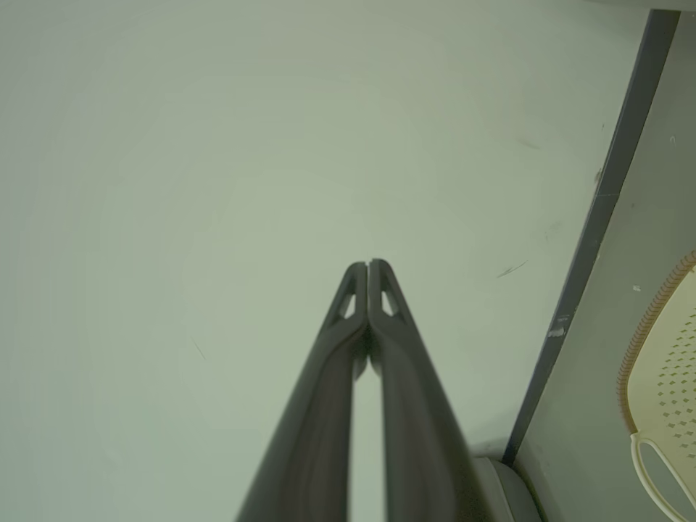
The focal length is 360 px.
The spot at (684, 187) is how far from the camera?
Answer: 44 cm
What depth does the camera see the spot at (166, 177) at?
Answer: 46 cm
is the spot at (571, 134) more distant from the lens than the spot at (336, 97)
Yes or no?
Answer: Yes
Measured from the camera, is the spot at (121, 330) farther than the spot at (688, 114)? Yes or no?
Answer: Yes
The spot at (388, 43) is how far from the camera?
Answer: 44 cm
